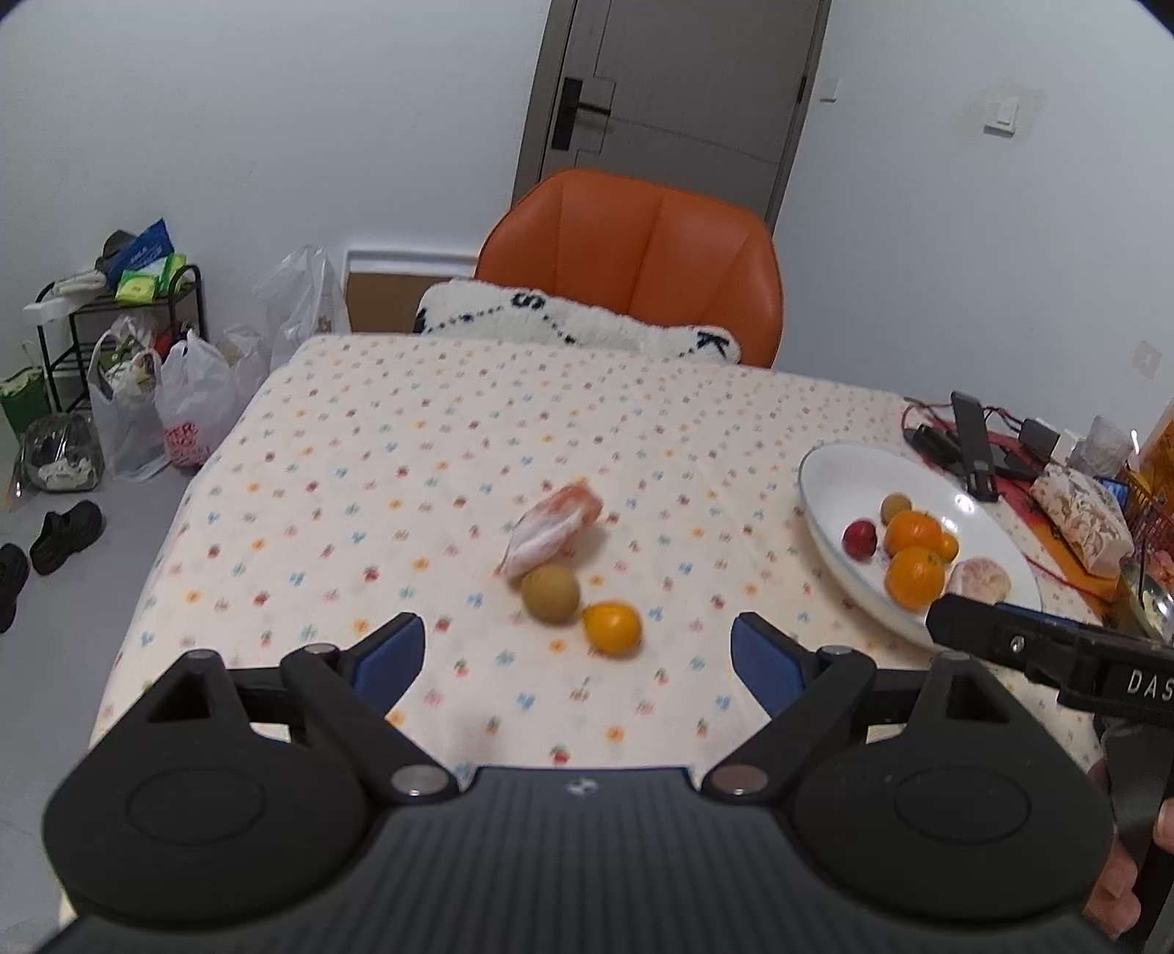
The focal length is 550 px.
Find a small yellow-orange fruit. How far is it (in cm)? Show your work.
Position in the image: (611, 628)
Edge pixels: (583, 629), (642, 629)
Size in the image = 642 - 583 = 59 px
Real size ≈ 2.6 cm
Depth = focal length × real size / size in the image = 550 × 2.6 / 59 = 24.2 cm
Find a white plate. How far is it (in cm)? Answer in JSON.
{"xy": [837, 478], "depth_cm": 37.2}
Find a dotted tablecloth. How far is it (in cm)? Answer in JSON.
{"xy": [367, 470], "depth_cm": 31.8}
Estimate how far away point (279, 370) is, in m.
0.395
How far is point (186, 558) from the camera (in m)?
0.229
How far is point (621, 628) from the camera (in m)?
0.239
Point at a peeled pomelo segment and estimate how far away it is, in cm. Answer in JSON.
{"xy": [552, 528], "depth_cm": 26.0}
